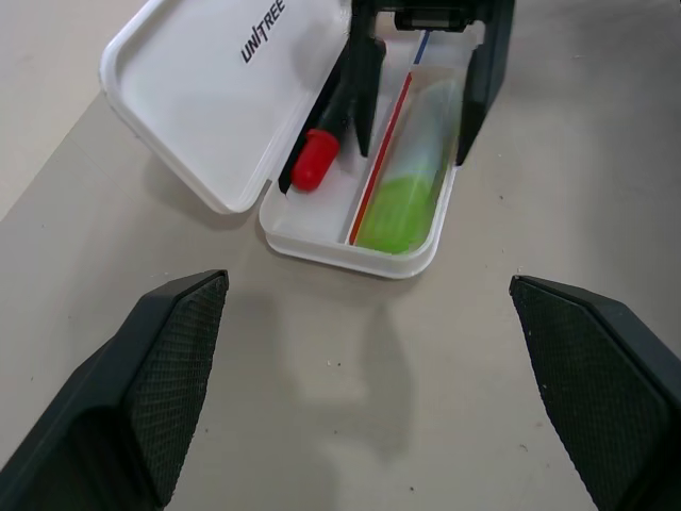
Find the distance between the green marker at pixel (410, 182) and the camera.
About 21.0 cm from the camera.
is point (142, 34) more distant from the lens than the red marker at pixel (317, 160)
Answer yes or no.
no
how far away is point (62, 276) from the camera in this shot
Its depth is about 24.1 cm.
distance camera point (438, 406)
Estimated at 17.1 cm.
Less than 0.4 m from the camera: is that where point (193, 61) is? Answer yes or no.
yes
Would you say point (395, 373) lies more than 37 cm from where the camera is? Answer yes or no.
no
